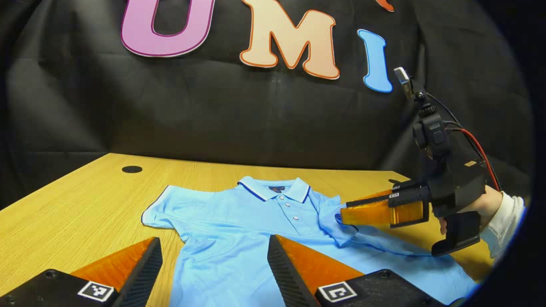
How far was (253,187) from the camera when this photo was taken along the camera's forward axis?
43.3cm

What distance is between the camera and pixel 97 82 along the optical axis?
1.375 feet

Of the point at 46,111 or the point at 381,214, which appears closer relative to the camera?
the point at 381,214

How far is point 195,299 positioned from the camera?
150 millimetres

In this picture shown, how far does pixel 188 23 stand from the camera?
1.481 ft

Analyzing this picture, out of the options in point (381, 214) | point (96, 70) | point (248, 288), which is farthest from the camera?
point (96, 70)

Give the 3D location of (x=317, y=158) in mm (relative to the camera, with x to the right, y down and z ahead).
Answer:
(150, 17, 695)

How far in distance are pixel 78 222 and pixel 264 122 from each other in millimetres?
532

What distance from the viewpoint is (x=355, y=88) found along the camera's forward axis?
0.67 metres

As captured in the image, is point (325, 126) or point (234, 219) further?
point (325, 126)

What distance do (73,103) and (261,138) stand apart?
1.955 ft

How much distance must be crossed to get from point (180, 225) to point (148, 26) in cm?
58.2

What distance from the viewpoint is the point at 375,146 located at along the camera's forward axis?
751 mm

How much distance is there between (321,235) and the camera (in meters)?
0.30

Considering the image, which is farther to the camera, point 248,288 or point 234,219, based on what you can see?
point 234,219

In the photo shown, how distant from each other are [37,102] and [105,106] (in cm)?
28.6

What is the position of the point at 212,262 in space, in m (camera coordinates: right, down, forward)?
(-0.061, 0.144, 0.210)

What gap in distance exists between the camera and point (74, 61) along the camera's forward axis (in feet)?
1.19

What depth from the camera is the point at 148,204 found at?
303mm

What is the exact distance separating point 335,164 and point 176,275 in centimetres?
64.0

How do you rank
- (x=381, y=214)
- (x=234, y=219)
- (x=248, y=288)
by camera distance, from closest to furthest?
(x=248, y=288), (x=381, y=214), (x=234, y=219)

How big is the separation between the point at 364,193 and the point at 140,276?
522 mm

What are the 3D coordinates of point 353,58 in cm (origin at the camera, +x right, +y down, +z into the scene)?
(30.5, -36.1, 64.2)
